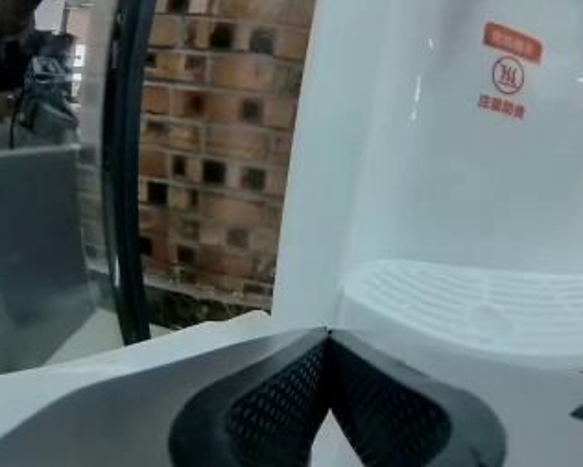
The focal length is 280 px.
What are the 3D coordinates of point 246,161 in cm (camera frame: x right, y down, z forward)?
(-8.1, -12.4, 47.5)

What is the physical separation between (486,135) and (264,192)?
410 millimetres

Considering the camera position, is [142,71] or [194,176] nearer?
[142,71]

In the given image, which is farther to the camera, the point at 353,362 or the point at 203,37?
the point at 203,37

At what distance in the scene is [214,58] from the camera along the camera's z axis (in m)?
0.409

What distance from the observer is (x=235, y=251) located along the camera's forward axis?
55.3cm

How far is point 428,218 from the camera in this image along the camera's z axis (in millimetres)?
136

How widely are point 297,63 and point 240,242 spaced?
34.1cm

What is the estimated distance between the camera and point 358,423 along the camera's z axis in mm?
98

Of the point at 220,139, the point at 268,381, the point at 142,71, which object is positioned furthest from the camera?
the point at 220,139

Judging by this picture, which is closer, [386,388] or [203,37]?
[386,388]

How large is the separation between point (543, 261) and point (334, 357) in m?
0.147

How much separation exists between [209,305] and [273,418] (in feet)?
1.840

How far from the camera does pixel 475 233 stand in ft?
0.446

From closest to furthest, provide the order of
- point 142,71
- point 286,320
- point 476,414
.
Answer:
point 476,414 < point 286,320 < point 142,71

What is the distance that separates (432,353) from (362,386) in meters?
0.034

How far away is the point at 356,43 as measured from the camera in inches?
3.25

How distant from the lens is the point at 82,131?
1.491 ft

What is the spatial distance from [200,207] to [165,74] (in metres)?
0.251

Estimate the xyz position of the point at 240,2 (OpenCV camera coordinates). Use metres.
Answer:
(-0.098, -0.376, 0.367)

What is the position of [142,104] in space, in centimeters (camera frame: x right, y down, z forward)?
(-28.1, -22.6, 45.5)

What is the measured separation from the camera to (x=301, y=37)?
0.380 metres

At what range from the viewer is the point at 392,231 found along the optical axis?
14.0 centimetres
